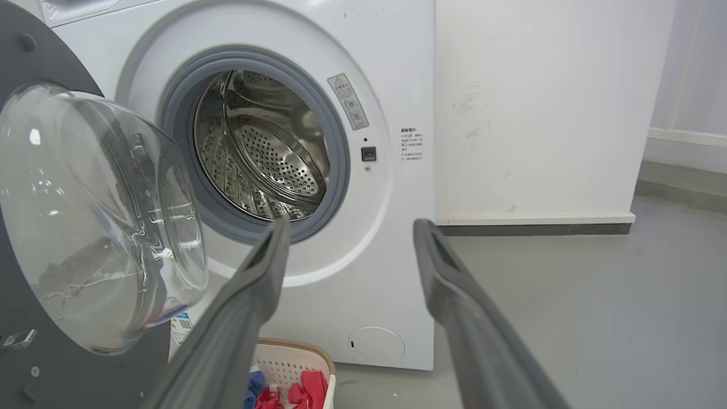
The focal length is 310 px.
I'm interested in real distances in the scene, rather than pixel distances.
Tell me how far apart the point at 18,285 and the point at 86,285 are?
5.4cm

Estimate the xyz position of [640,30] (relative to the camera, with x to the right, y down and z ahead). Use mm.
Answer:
(722, -455, 834)

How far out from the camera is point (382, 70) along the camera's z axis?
16.33 inches

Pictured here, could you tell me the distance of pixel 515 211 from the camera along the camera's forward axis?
108.5cm

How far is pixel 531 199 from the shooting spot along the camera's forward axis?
1.062 m

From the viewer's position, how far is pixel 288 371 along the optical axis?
1.941 feet

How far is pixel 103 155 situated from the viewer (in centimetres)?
29.5

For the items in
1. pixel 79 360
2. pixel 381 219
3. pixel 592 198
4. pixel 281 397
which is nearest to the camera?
pixel 79 360

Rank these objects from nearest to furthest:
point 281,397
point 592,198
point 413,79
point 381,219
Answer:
point 413,79
point 381,219
point 281,397
point 592,198

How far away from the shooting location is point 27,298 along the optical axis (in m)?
0.205

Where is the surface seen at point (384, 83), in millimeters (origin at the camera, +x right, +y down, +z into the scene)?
(27, -161, 421)

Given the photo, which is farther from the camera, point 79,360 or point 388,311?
point 388,311

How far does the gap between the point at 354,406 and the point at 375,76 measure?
599 mm

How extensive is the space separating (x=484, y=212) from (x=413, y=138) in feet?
2.463

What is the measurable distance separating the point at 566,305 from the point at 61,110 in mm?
1014

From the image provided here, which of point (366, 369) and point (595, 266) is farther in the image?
point (595, 266)

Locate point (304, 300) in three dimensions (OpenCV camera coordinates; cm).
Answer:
(-11.6, 18.6, 60.2)

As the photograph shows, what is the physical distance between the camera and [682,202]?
3.948ft

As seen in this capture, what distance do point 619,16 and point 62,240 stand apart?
1201 mm

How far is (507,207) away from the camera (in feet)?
3.557

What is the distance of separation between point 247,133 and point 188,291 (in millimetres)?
629

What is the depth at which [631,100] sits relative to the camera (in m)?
0.905

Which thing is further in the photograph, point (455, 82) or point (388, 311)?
point (455, 82)
